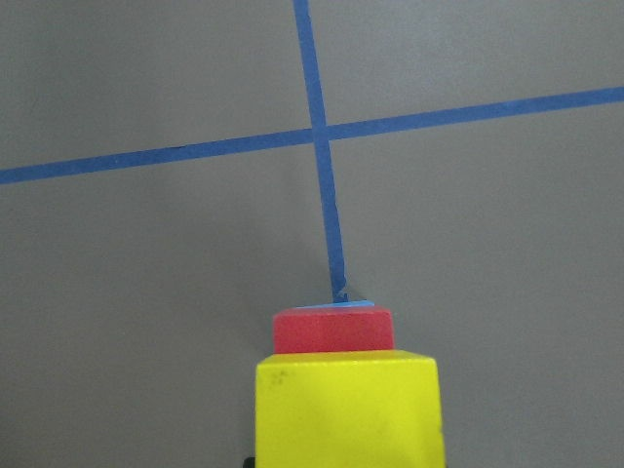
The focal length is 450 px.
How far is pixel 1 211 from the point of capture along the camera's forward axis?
11.89 inches

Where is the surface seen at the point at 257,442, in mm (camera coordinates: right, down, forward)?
(-16, 61, 134)

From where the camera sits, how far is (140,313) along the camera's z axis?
0.955 ft

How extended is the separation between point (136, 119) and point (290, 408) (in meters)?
0.240

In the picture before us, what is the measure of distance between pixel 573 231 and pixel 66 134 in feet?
1.108

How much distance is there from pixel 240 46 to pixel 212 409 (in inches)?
9.38

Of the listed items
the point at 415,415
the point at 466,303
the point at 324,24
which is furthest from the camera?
the point at 324,24

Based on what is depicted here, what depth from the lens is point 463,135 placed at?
0.964 feet

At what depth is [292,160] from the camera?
0.297 m

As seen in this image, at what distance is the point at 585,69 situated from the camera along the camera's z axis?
0.967ft

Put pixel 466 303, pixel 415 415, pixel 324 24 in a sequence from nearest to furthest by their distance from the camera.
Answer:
1. pixel 415 415
2. pixel 466 303
3. pixel 324 24

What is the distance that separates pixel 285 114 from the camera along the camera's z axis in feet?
0.984

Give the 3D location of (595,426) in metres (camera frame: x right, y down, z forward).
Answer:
(0.172, 0.116, 0.273)

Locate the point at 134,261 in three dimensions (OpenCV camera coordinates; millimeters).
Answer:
(-116, 17, 295)

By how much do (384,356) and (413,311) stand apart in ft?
0.451

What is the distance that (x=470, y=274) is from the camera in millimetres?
285

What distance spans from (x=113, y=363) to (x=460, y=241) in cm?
23.4

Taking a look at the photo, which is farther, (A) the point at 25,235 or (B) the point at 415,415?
(A) the point at 25,235

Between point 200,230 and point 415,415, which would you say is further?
point 200,230

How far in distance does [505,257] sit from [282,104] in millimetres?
175

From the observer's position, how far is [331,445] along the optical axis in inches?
5.26

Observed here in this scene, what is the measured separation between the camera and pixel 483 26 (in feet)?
0.985

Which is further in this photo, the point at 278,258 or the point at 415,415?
the point at 278,258
